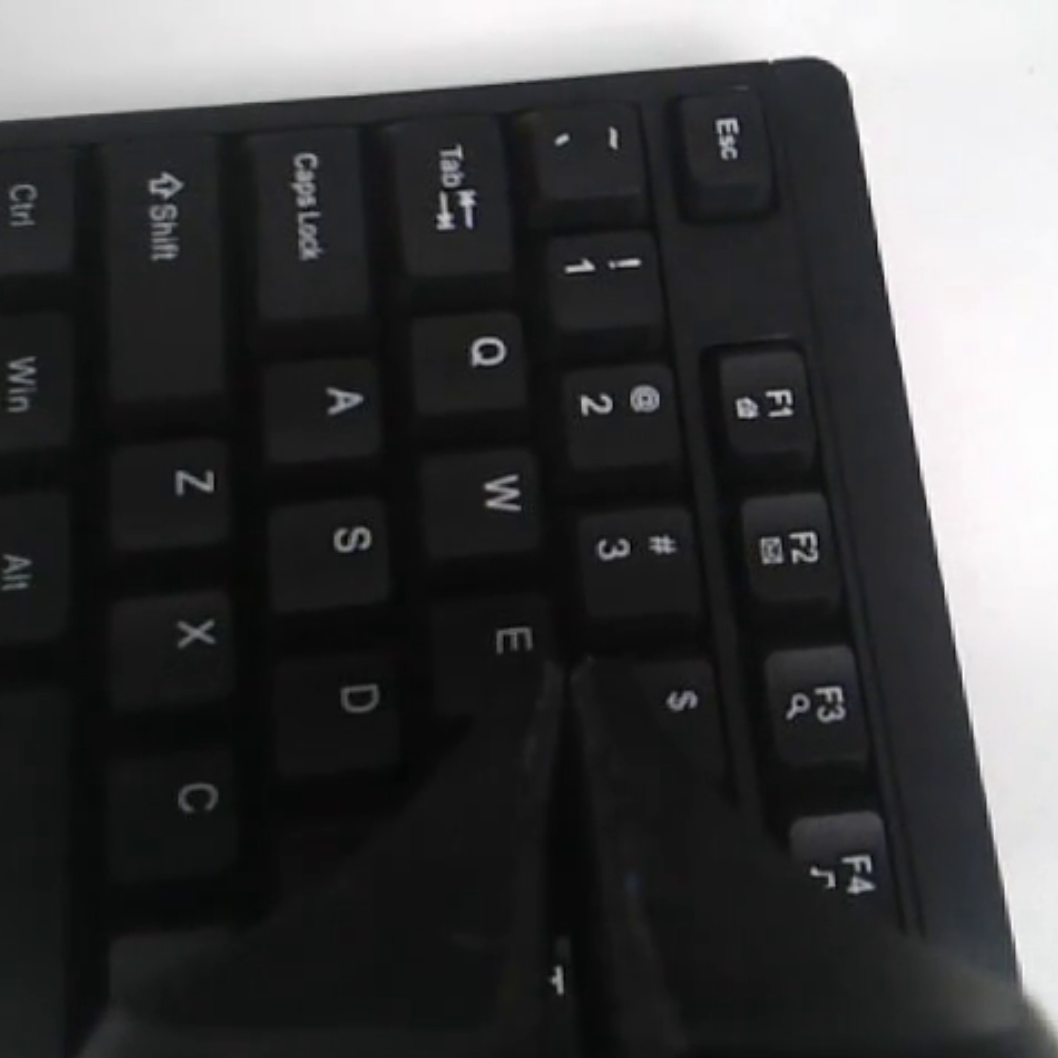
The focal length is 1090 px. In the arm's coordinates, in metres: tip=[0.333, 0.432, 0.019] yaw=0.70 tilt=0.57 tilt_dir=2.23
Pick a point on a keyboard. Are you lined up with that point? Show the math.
Keyboard: pixel (341, 399)
Going straight down, the gripper lands at: (560, 795)
Offset right in the picture: about -0.028 m
Offset up in the picture: about 0.047 m
Picture right, in the arm's axes = (cos(yaw), sin(yaw)) = (cos(0.70), sin(0.70)) = (0.765, 0.644)
Picture up, in the arm's axes = (-sin(yaw), cos(yaw)) = (-0.644, 0.765)
Move = offset right * picture right + offset up * picture up = -0.028 * (0.765, 0.644) + 0.047 * (-0.644, 0.765) = (-0.052, 0.018) m
New position = tip + move = (0.333, 0.432) + (-0.052, 0.018) = (0.281, 0.450) m
Length of the move = sqrt((-0.052)^2 + 0.018^2) = 0.055 m
Lined up (within 0.02 m)? 0.055 >= 0.02, so no
